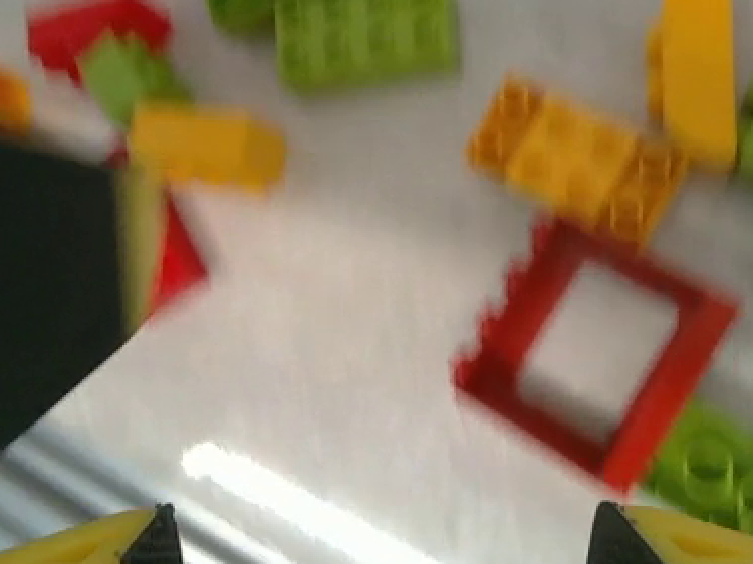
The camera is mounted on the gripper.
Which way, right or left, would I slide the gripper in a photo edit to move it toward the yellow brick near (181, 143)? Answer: left
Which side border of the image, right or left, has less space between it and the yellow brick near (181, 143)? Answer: left
